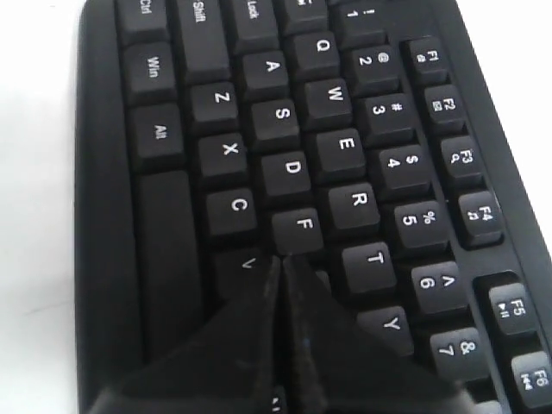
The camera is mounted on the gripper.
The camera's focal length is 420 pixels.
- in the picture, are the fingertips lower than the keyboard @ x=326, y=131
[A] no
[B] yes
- B
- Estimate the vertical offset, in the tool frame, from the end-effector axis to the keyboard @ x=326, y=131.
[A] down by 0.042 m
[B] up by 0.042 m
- B
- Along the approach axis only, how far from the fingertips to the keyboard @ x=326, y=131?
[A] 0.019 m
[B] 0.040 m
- B
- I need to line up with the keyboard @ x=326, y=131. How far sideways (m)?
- Right by 0.016 m.
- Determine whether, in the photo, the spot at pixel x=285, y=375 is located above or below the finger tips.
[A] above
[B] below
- B
